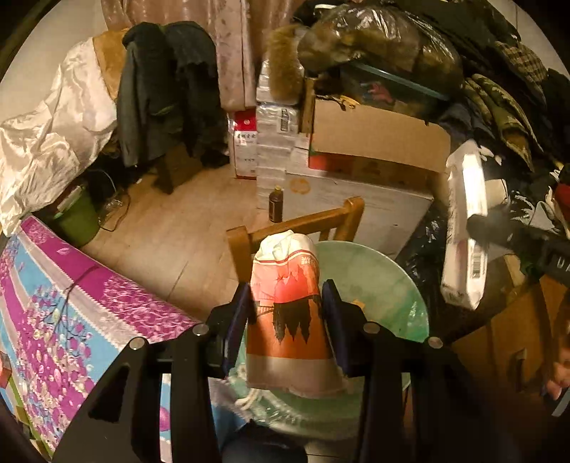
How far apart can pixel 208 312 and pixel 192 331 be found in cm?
79.5

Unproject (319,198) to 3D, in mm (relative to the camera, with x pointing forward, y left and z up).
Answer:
(675, -100, 116)

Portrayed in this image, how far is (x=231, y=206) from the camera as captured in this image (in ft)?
3.818

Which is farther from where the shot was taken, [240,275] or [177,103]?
[177,103]

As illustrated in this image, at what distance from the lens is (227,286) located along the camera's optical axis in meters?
0.856

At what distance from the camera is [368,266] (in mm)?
327

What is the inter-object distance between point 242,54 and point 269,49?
0.287 metres

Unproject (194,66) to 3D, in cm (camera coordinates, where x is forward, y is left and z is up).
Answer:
(68.6, 41.3, 75.2)

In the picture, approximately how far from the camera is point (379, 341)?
68 millimetres

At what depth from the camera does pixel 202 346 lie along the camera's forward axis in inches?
2.65

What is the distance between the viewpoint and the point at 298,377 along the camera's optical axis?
0.278 ft

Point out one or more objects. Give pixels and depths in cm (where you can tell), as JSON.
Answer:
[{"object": "crumpled orange-and-white paper cup", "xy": [289, 313], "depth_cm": 10.2}, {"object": "green-lined bin", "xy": [385, 285], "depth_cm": 31.9}, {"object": "bed", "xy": [71, 321]}]

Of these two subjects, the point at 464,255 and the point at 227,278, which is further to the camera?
the point at 227,278

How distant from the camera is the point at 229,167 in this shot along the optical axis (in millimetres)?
1402

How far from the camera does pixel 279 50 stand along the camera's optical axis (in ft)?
1.871

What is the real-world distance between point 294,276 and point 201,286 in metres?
0.837

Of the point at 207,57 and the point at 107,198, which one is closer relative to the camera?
the point at 207,57

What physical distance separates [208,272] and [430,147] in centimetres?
92.3
